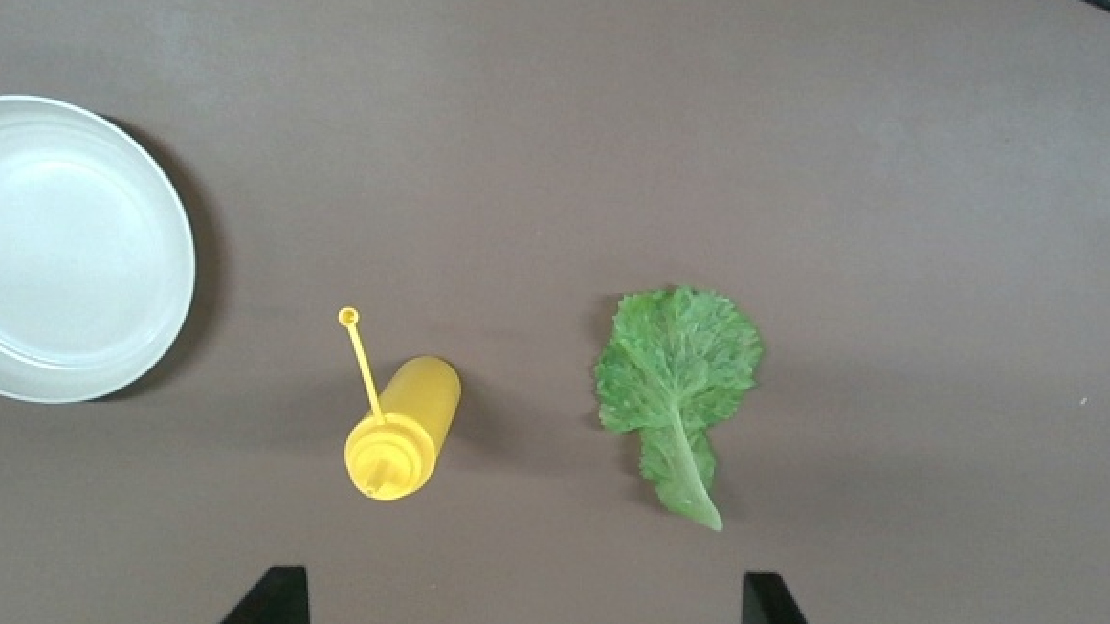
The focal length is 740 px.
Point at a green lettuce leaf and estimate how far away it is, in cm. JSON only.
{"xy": [680, 358], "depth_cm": 51.5}
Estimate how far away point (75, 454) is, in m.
0.524
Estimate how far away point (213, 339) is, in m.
0.515
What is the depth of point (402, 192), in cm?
50.4
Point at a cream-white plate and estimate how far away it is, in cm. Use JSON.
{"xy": [81, 267], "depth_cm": 49.6}
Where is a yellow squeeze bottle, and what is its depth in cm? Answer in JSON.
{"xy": [395, 445], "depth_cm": 37.9}
